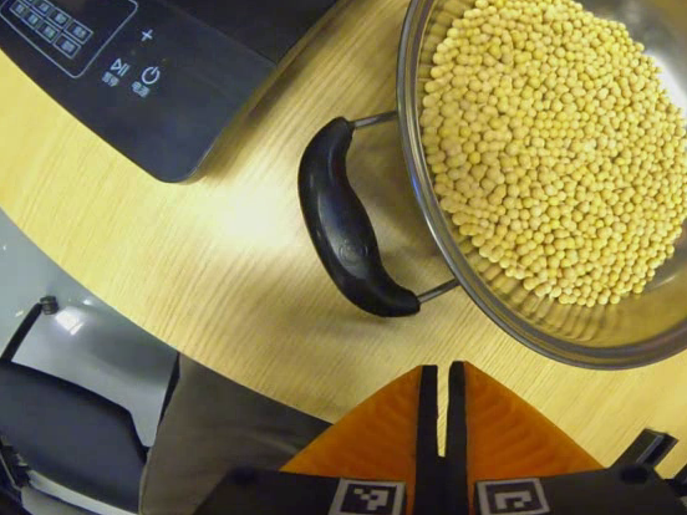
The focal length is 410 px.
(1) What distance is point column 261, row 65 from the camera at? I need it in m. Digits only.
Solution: 0.13
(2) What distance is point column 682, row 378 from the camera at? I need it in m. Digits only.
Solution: 0.24
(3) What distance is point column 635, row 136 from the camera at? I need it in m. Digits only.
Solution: 0.18
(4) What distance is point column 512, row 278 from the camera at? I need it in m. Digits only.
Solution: 0.19
